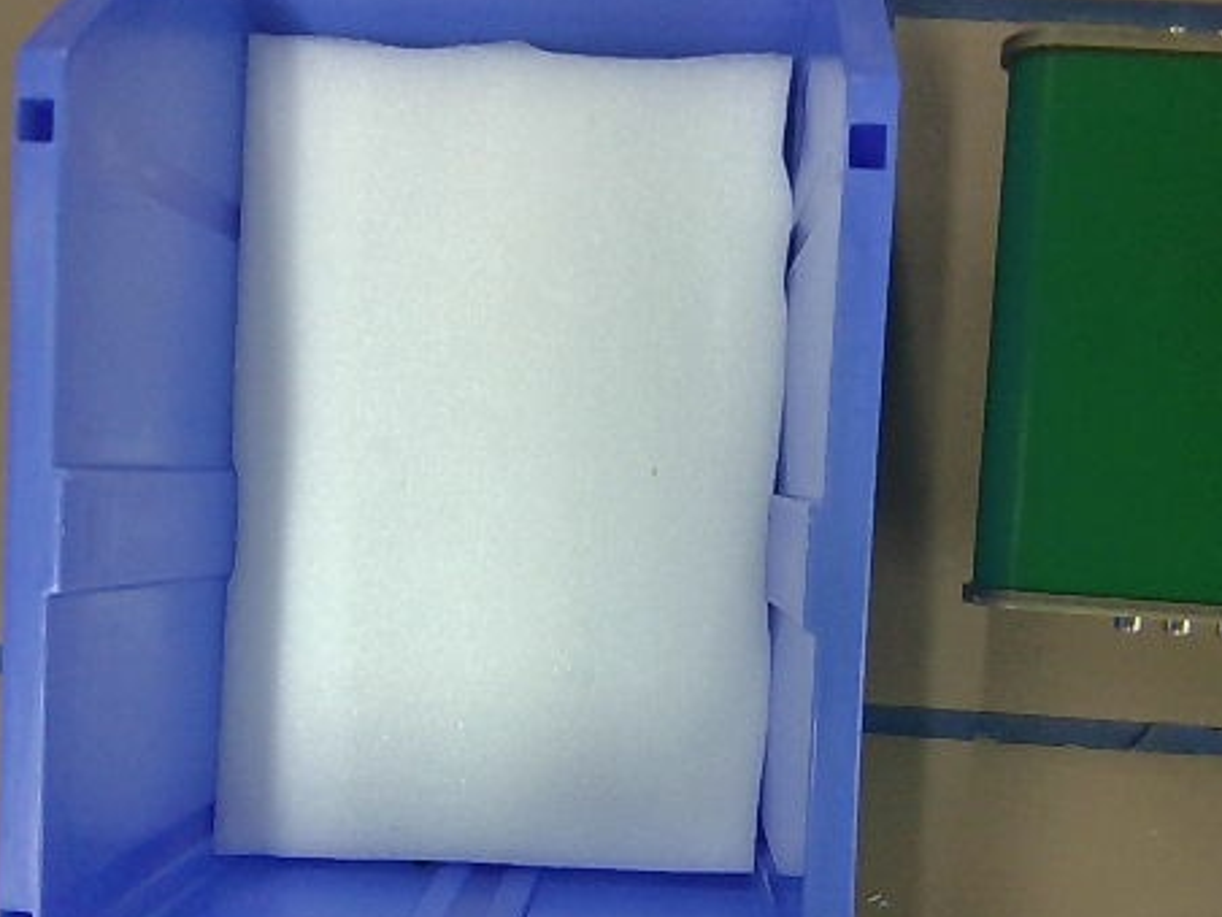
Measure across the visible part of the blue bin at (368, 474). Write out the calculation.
Actual span ≈ 19.5 cm
Opposite edges: (11, 455), (872, 501)
Span in the image = √((872 - 11)² + (501 - 455)²) = 862 px
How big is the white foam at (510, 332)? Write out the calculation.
Actual span ≈ 24.8 cm
Opposite edges: (488, 862), (522, 46)
Span in the image = √((522 - 488)² + (862 - 46)²) = 817 px
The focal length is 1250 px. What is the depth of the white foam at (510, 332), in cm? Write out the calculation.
Distance = focal length × actual span / span in the image = 1250 × 24.8 / 817 = 37.9 cm
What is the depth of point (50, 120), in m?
0.281
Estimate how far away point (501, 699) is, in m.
0.382
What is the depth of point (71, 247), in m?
0.289
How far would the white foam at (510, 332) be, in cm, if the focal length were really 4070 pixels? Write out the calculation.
Distance = focal length × actual span / span in the image = 4070 × 24.8 / 817 = 123.5 cm
